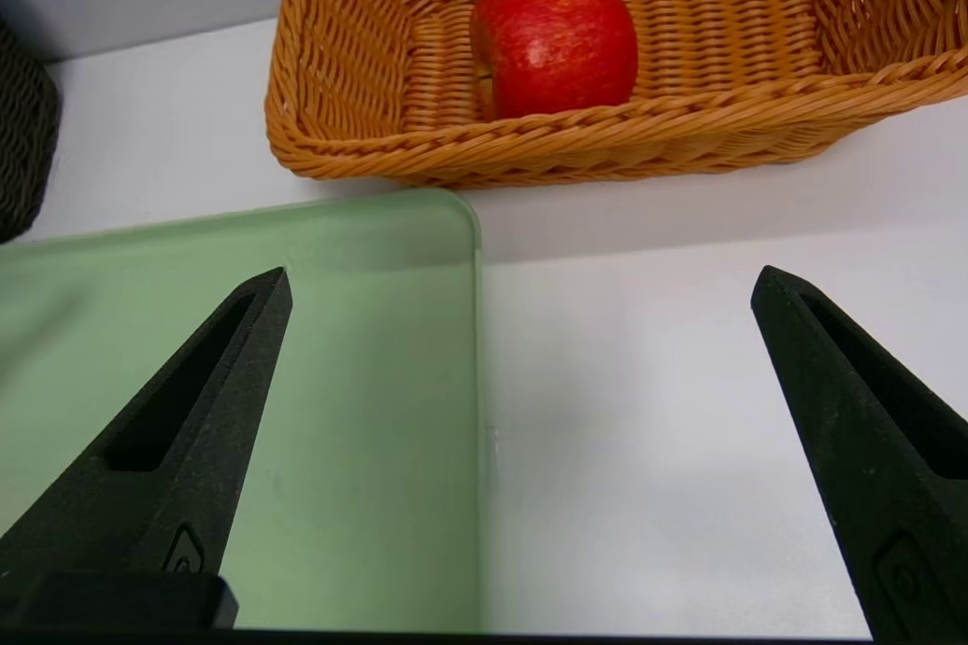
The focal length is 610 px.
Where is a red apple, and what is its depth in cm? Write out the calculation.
Pixel: (551, 21)
Opposite edges: (473, 51), (634, 32)
Apparent size = √((634 − 473)² + (51 − 32)²) = 162 px
True size ≈ 7.2 cm
Distance from the camera = focal length × true size / apparent size = 610 × 7.2 / 162 = 27.1 cm
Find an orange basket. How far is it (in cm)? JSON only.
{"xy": [788, 55], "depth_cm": 31.0}
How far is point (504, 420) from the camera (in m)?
0.291
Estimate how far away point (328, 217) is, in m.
0.355
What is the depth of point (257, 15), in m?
0.424
